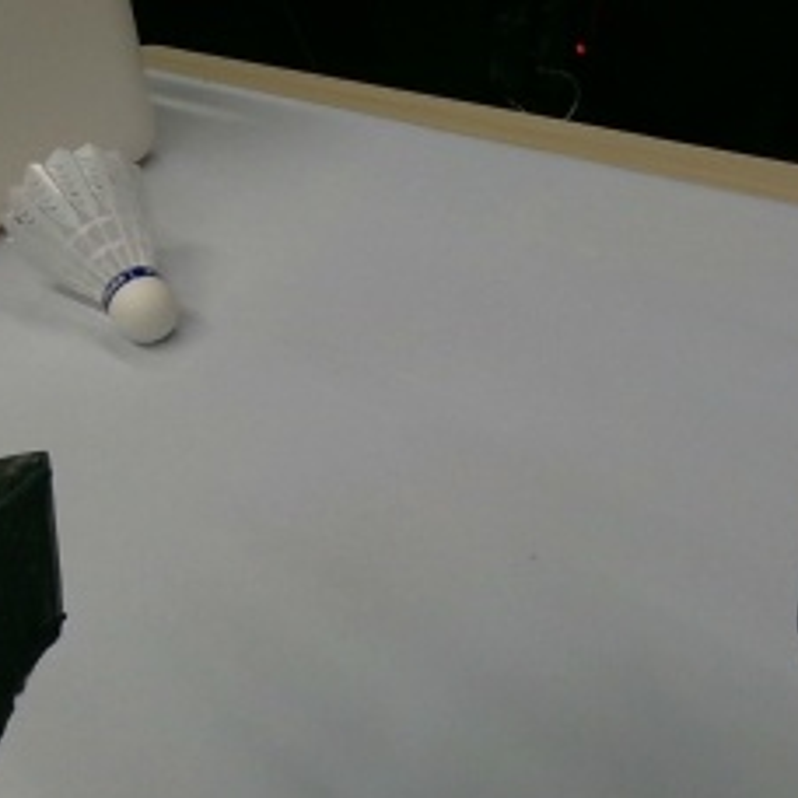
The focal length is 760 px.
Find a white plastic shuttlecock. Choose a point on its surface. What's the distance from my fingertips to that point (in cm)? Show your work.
Where the fingertips would meet: at (412, 464), depth ~ 11.2 cm
White plastic shuttlecock: at (71, 218), depth ~ 29.6 cm
Forward = object depth - fingertip depth = 29.6 - 11.2 = 18.4 cm
Right of the fingertips ~ -11.8 cm
Down from the fingertips ~ -8.5 cm
Distance = sqrt(forward**2 + right**2 + down**2) = sqrt(18.4**2 + (-11.8)**2 + (-8.5)**2) = 23.5 cm
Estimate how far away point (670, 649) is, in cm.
17.8
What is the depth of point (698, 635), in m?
0.18
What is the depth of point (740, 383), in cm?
24.5
